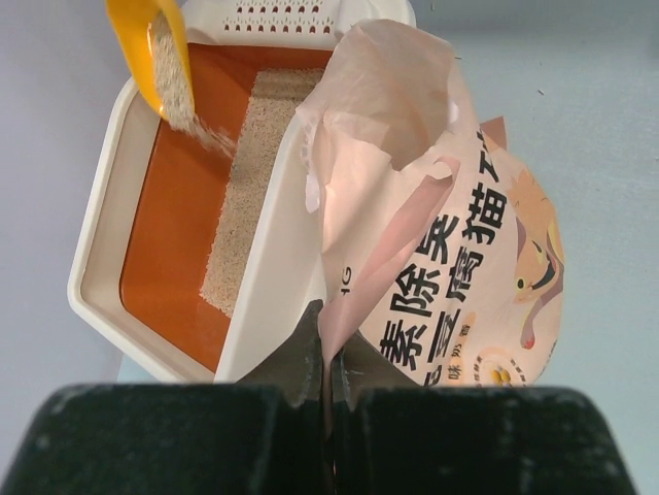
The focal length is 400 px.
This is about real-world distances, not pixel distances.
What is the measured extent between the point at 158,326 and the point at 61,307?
0.221 m

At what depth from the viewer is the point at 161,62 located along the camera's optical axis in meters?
0.352

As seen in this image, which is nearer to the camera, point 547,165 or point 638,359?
point 638,359

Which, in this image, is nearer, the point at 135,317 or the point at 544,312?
the point at 544,312

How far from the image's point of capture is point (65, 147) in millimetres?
500

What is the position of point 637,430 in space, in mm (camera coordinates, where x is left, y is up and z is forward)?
(-227, -134, 297)

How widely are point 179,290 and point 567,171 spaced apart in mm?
451

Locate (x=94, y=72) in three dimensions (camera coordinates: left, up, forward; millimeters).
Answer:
(300, 223, 500)

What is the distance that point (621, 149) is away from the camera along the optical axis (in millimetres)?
314

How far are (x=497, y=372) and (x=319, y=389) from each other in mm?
197

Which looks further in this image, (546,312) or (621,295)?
(621,295)

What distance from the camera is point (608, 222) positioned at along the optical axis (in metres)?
0.315

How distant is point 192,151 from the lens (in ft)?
1.567

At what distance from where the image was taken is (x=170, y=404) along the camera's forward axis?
0.034m

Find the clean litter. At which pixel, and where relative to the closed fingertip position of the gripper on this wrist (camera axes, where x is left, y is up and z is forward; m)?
[252,186], offset (0.098, 0.098, 0.352)

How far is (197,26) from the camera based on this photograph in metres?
0.407

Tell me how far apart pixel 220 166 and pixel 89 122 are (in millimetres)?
180

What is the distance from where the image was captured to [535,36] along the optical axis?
13.82 inches
